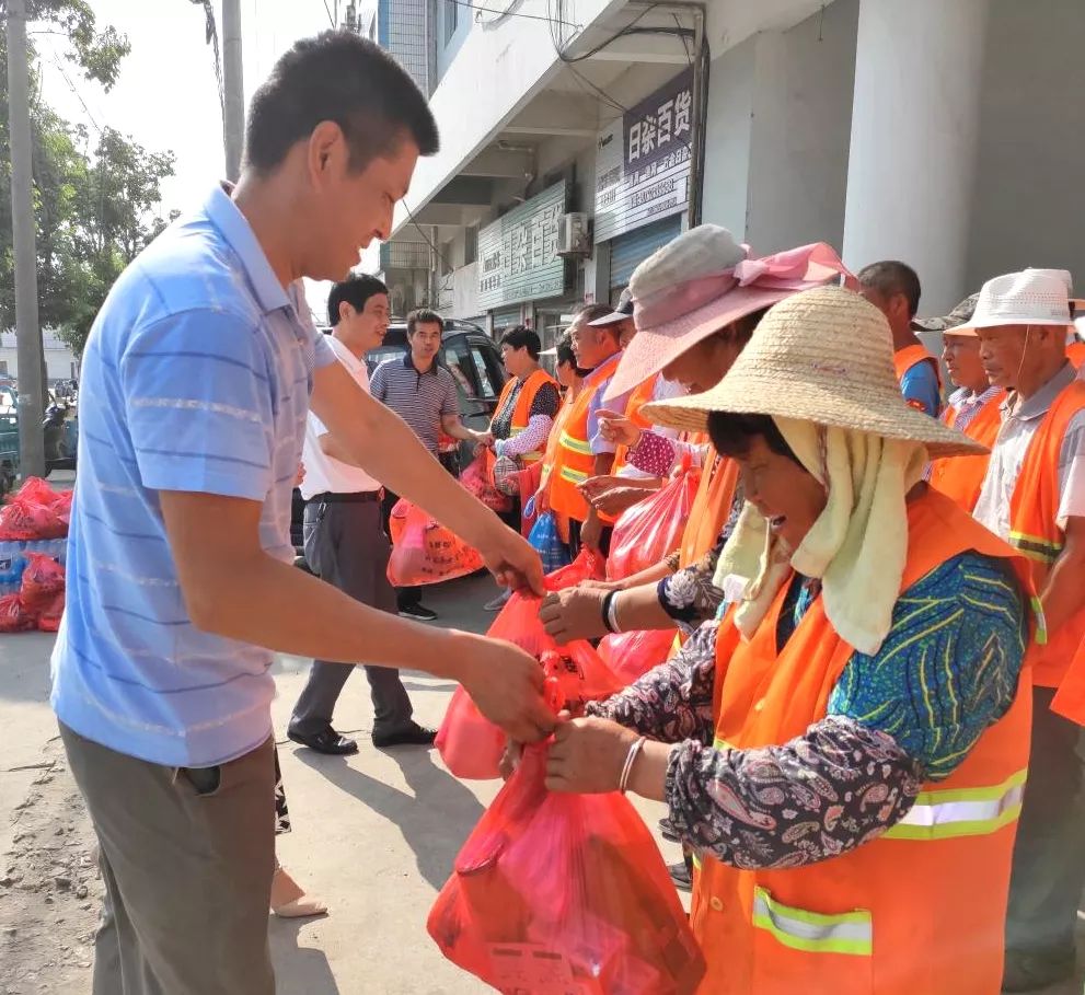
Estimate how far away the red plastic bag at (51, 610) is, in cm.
589.1
